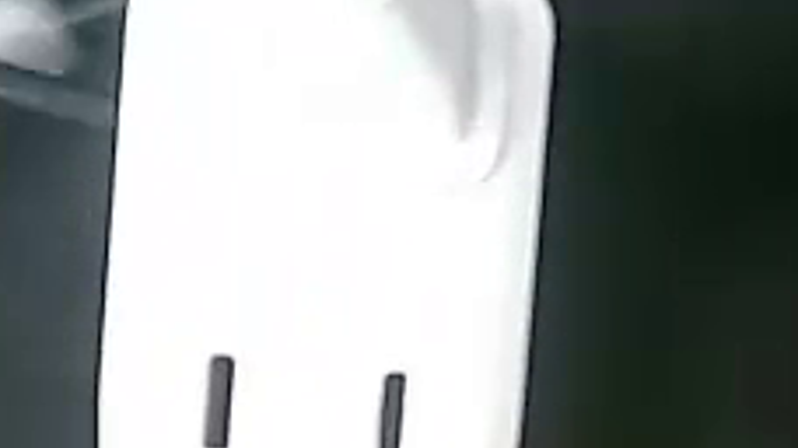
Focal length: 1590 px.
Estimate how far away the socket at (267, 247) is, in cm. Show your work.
Physical size ~ 2.8 cm
Edges: (109, 236), (528, 266)
Apparent size = sqrt((528 - 109)**2 + (266 - 236)**2) = 420 px
Depth = focal length * physical size / apparent size = 1590 * 2.8 / 420 = 10.6 cm
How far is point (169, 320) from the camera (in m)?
0.11
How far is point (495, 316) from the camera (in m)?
0.10
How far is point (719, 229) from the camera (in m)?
0.13
